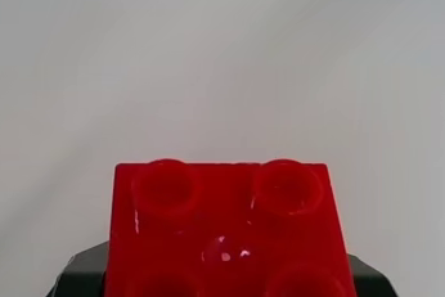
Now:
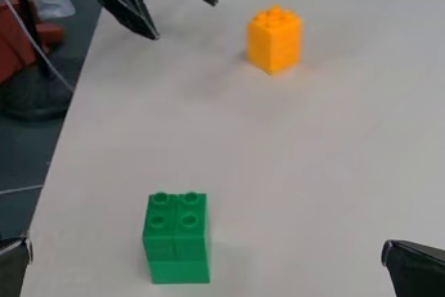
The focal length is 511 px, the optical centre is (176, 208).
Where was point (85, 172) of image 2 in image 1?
out of view
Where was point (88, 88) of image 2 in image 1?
out of view
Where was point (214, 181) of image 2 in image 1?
out of view
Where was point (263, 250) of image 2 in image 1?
out of view
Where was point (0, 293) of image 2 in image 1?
on the gripper
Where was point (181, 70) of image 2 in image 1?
out of view
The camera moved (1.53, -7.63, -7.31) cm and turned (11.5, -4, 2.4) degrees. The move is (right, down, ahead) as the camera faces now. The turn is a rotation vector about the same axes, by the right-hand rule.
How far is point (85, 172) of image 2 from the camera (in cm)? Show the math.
In image 1: out of view, so can't triangulate
Depth by eye ≈ 34.2 cm
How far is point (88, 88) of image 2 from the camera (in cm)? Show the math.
In image 1: out of view, so can't triangulate
Depth by eye ≈ 42.2 cm
